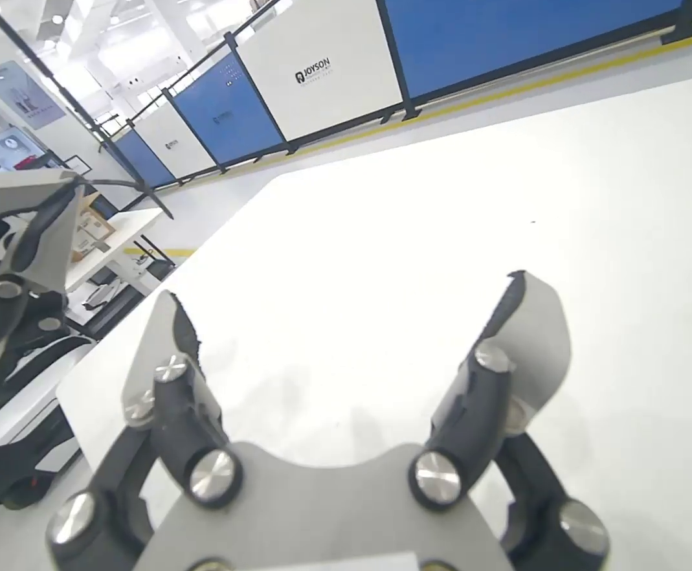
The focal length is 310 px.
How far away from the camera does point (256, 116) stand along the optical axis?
2.87 meters

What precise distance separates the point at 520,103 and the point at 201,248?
6.420 ft

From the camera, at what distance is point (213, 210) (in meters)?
2.80

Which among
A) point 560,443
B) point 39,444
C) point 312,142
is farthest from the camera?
point 312,142

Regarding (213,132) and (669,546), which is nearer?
(669,546)

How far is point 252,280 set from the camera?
0.40 metres

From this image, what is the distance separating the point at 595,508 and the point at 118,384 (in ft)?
1.50

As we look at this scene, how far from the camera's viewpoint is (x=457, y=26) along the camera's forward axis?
1784 millimetres

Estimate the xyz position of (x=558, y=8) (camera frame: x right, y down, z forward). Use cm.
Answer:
(114.2, -149.3, 156.1)

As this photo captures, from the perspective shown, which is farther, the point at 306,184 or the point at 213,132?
the point at 213,132

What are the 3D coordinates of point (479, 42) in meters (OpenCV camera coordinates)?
(0.835, -1.516, 1.798)

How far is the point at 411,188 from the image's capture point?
38.8cm

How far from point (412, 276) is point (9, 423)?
5.376 feet

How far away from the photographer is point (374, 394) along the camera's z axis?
0.22 metres

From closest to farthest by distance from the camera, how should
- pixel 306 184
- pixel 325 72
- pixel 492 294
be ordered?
pixel 492 294
pixel 306 184
pixel 325 72

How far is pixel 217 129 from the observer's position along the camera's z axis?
321.1 centimetres

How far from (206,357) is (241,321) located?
5.5cm

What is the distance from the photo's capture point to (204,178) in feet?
12.00

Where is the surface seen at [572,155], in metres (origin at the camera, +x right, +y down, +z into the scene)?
(0.228, -0.131, 0.298)

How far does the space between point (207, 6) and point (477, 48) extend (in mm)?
4243

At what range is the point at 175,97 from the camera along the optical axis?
3096 millimetres

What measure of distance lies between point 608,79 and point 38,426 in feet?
9.96

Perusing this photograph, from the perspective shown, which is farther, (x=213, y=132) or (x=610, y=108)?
(x=213, y=132)
